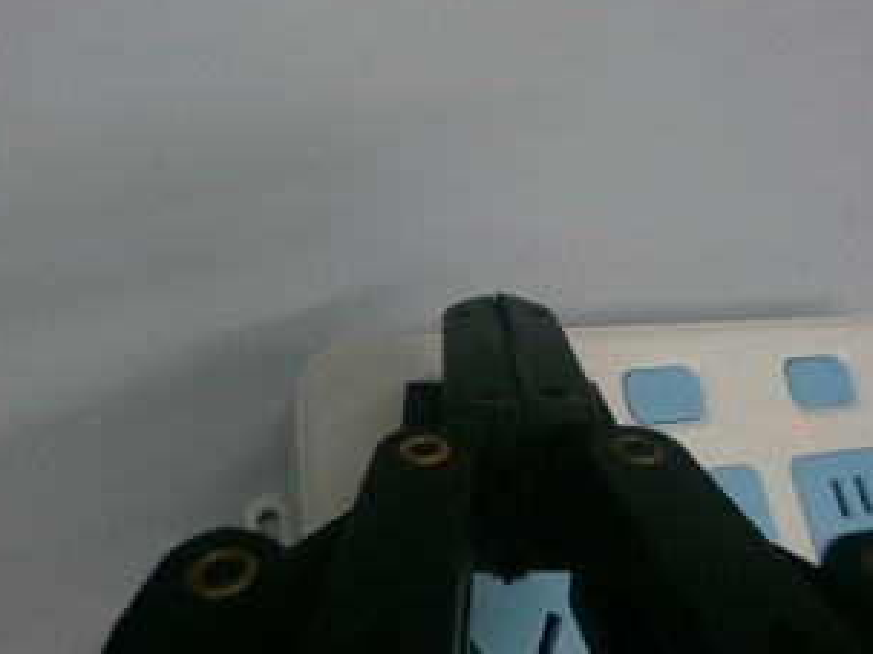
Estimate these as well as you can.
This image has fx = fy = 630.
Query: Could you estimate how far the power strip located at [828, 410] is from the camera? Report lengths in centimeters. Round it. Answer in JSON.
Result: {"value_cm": 14}
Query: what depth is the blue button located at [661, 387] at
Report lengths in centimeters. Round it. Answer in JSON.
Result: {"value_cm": 13}
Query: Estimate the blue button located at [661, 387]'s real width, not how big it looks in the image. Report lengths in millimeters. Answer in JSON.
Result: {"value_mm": 11}
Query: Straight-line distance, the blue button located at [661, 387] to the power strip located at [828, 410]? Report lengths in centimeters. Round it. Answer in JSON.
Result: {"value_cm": 4}
